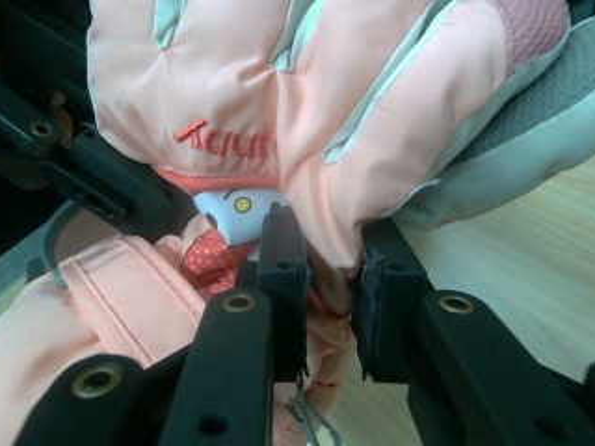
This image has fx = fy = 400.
**Which is the more faraway one, the point at (39, 39) or the point at (488, 119)?**
That would be the point at (39, 39).

**From this vantage point, how far off is the point at (123, 41)? No need to be exact.**
About 9 cm from the camera.

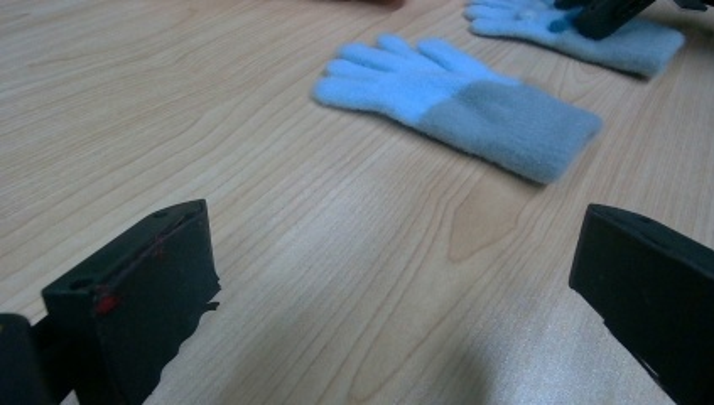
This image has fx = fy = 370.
**Which is the more faraway one, the point at (497, 71) or the point at (630, 139)?**
That would be the point at (497, 71).

**From this vantage point, how far off is the point at (380, 199)? No need to be exact.**
About 15 cm from the camera.

